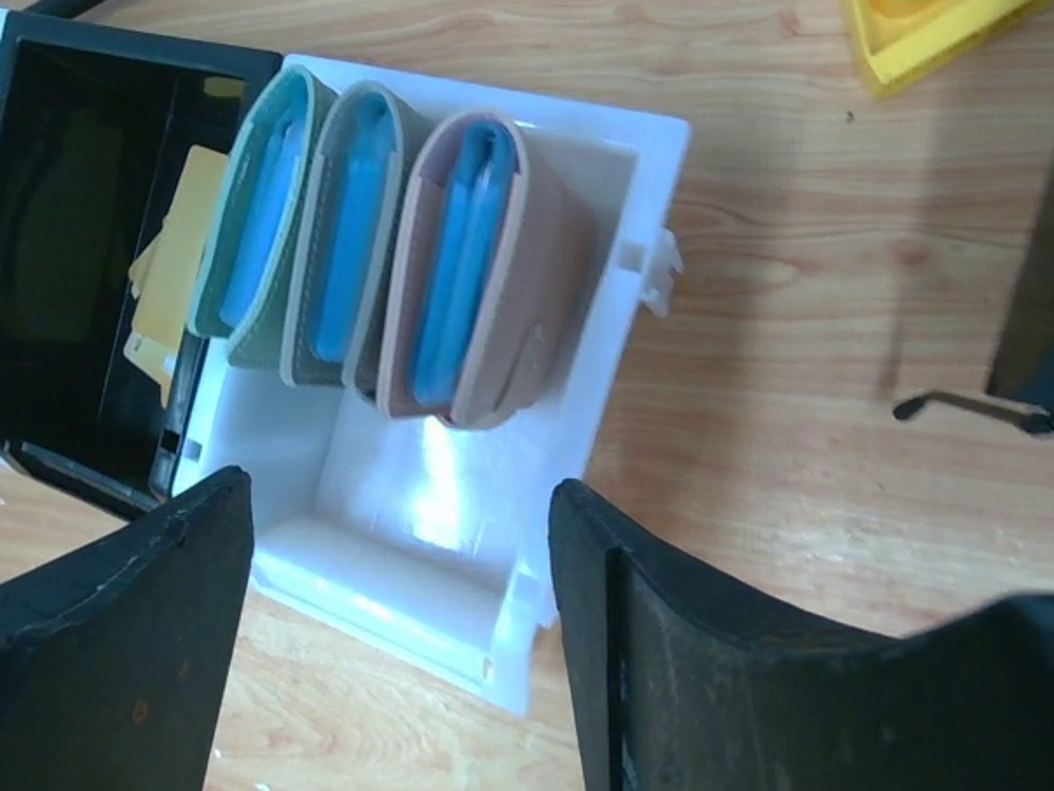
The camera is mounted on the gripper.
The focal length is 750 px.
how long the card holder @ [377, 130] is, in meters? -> 0.076m or so.
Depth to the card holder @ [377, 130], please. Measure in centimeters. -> Somewhere near 18.5cm.
